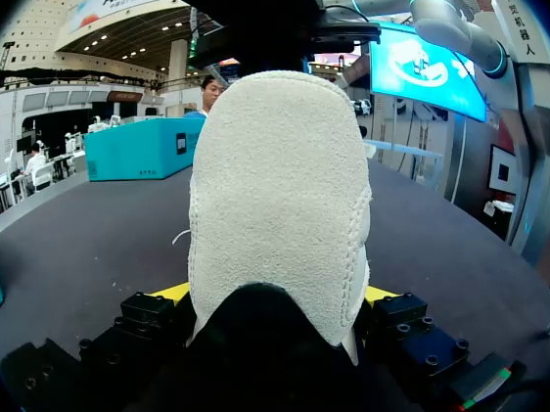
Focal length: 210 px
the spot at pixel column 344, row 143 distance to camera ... 0.06m
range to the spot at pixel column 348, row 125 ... 0.06m
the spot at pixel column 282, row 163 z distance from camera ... 0.06m
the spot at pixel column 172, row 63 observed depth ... 5.28m
